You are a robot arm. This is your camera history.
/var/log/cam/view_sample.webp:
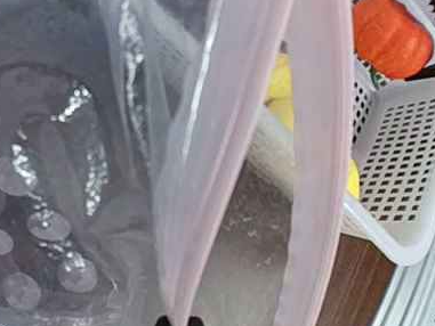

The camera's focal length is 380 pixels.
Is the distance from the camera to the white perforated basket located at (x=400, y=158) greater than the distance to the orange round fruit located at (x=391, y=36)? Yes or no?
yes
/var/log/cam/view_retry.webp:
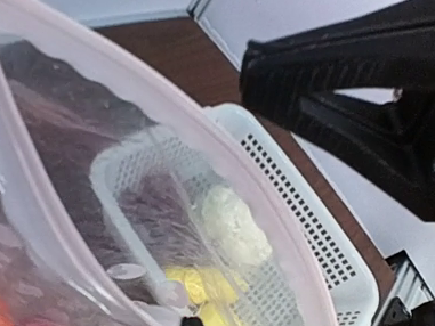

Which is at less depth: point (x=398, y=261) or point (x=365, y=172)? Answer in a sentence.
Point (x=365, y=172) is nearer.
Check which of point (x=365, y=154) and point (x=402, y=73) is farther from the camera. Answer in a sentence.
Point (x=365, y=154) lies farther out.
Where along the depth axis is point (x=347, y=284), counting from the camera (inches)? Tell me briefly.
19.7 in or so.
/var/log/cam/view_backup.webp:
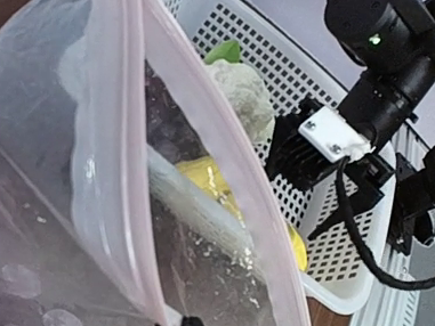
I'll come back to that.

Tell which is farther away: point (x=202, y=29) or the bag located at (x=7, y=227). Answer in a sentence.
It would be point (x=202, y=29).
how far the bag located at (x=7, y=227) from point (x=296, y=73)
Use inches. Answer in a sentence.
That's roughly 14.4 in.
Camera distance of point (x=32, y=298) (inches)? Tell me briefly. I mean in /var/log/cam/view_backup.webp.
Around 9.1 in.
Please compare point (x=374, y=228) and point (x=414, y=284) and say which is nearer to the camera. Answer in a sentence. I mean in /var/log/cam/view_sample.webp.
Point (x=374, y=228) is nearer.
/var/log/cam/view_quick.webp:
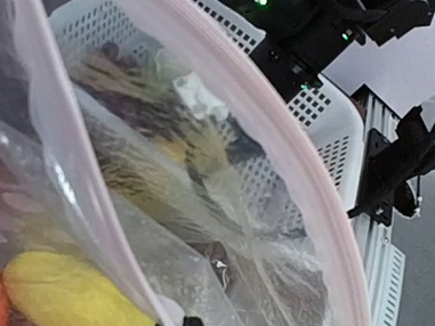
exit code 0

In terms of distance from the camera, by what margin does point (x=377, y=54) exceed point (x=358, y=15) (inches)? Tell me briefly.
About 18.0 in further away.
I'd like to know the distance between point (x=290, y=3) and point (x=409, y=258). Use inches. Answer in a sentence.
I get 18.9 in.
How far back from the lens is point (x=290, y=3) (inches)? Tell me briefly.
Maybe 9.9 in.
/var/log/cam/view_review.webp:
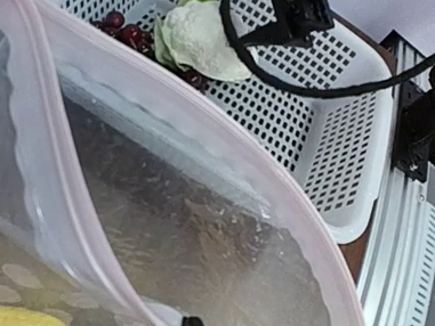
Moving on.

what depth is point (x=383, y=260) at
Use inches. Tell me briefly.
17.3 in, roughly.
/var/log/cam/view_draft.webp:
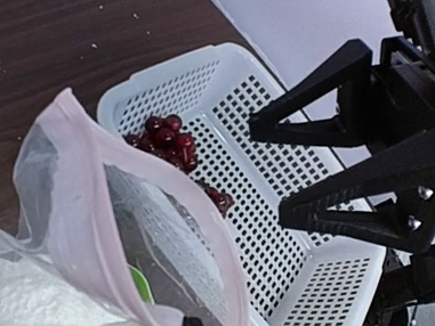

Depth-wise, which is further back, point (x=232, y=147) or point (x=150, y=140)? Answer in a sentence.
That would be point (x=232, y=147).
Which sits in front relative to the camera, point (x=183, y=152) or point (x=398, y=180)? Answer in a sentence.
The nearer one is point (x=398, y=180).
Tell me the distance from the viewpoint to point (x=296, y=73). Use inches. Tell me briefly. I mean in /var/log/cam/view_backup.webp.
Looks like 18.2 in.
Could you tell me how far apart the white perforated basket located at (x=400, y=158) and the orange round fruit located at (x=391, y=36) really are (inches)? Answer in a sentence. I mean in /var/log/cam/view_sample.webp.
I get 4.9 in.
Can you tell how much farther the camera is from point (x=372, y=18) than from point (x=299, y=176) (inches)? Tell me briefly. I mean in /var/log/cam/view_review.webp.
9.8 in farther.
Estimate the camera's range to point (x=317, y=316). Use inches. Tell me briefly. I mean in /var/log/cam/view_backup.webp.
Depth: 16.6 in.
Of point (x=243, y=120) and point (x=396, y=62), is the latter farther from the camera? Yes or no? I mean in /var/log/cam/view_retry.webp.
no
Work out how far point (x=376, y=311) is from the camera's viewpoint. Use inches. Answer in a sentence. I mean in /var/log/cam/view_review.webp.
That's 16.0 in.
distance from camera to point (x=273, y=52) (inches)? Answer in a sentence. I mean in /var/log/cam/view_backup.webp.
Its depth is about 18.0 in.
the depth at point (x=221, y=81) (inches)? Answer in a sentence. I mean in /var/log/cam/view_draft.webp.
Point (x=221, y=81) sits about 19.6 in away.
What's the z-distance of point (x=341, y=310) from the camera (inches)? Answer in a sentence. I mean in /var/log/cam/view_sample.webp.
Point (x=341, y=310) sits about 13.4 in away.
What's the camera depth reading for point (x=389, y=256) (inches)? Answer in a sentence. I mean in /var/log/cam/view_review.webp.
Point (x=389, y=256) sits about 17.6 in away.
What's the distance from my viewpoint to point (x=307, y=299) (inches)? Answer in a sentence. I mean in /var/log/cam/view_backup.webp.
Point (x=307, y=299) sits about 16.8 in away.
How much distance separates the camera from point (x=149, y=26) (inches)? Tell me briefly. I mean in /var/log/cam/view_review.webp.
Looks like 17.6 in.
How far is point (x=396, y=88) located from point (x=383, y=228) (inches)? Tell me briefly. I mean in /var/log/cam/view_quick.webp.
Best guess: 13.1 in.
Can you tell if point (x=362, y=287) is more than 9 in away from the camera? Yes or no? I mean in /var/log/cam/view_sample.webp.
yes
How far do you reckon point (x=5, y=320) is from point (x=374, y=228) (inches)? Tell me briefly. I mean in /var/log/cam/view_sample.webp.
Around 10.0 in.
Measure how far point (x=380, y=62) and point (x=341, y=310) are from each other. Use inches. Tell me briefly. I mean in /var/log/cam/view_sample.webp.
Close to 9.0 in.
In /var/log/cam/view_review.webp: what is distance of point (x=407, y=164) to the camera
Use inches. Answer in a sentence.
The camera is 20.2 in from point (x=407, y=164).
